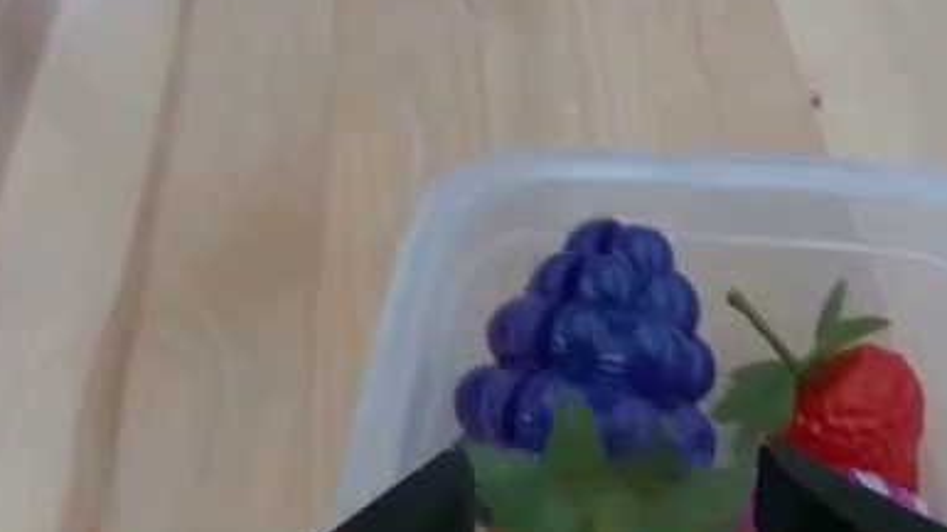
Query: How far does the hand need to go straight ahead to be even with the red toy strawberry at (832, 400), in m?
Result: About 0.038 m
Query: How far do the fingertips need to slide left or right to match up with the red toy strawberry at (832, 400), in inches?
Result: 1.7 in to the right
